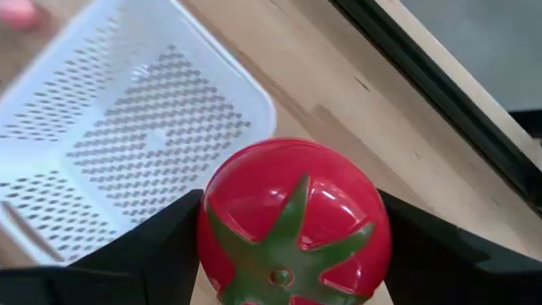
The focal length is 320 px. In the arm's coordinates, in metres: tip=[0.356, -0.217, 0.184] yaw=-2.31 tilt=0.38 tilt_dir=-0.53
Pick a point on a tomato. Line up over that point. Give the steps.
Tomato: pixel (293, 240)
Going straight down, the gripper lands at: (289, 203)
Offset right in the picture ≈ 0.001 m
Offset up in the picture ≈ -0.004 m
Picture right, in the arm's axes = (cos(yaw), sin(yaw)) = (cos(-2.31), sin(-2.31)) = (-0.674, -0.739)
Picture up, in the arm's axes = (-sin(yaw), cos(yaw)) = (0.739, -0.674)
Move = offset right × picture right + offset up × picture up = 0.001 × (-0.674, -0.739) + (-0.004) × (0.739, -0.674) = (-0.004, 0.002) m
Goal = tip + move = (0.356, -0.217) + (-0.004, 0.002) = (0.352, -0.215) m
Distance to move = √((-0.004)² + 0.002²) = 0.004 m
Already lined up (within 0.02 m)? 0.004 < 0.02, so yes
